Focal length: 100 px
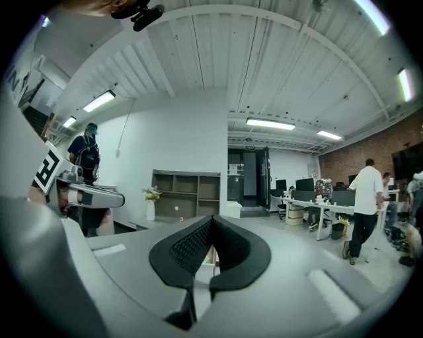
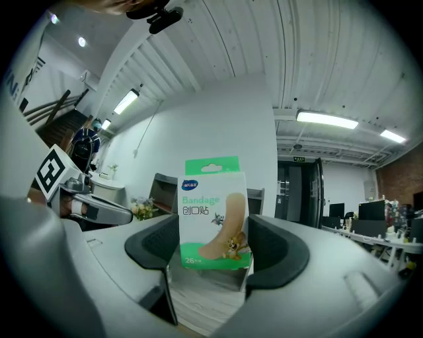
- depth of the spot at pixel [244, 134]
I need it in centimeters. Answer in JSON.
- {"result_cm": 75}
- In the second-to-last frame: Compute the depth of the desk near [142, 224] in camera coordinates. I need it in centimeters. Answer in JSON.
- {"result_cm": 78}
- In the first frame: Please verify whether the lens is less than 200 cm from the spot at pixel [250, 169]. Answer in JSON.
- {"result": false}
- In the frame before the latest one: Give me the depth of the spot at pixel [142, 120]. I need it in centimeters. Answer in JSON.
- {"result_cm": 148}
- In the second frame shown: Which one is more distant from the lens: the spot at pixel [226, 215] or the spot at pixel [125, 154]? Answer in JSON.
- {"result": "spot at pixel [125, 154]"}
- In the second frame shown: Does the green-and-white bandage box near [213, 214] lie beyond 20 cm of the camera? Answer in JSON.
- {"result": false}
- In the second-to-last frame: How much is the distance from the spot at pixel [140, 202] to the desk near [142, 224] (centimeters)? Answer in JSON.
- {"result_cm": 57}
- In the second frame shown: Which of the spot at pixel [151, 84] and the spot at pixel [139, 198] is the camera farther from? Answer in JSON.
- {"result": "spot at pixel [151, 84]"}
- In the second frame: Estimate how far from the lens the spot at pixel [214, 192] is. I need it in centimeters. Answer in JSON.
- {"result_cm": 9}
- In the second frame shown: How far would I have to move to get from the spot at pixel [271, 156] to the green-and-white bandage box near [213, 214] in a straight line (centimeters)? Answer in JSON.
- {"result_cm": 68}
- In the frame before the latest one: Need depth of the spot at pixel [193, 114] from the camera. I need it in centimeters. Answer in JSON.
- {"result_cm": 143}
